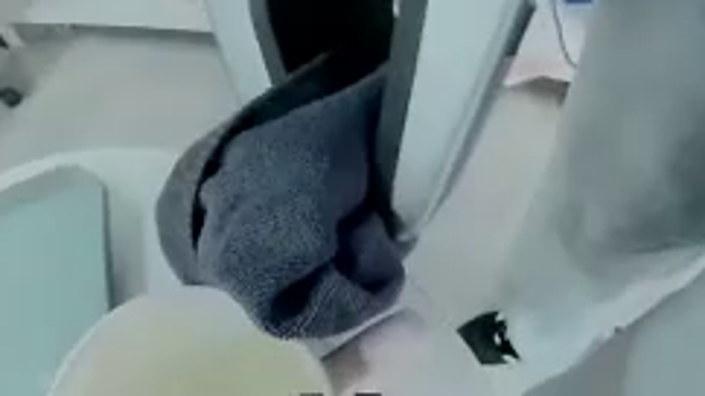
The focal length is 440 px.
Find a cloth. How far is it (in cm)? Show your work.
Pixel: (272, 214)
Opposite edges: (265, 97), (289, 335)
Apparent size = sqrt((289 - 265)^2 + (335 - 97)^2) = 239 px
Actual size: about 6.0 cm
Depth = focal length * actual size / apparent size = 440 * 6.0 / 239 = 11.0 cm
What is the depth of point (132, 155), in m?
0.245
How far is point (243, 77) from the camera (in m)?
0.131
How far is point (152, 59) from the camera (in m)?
1.282
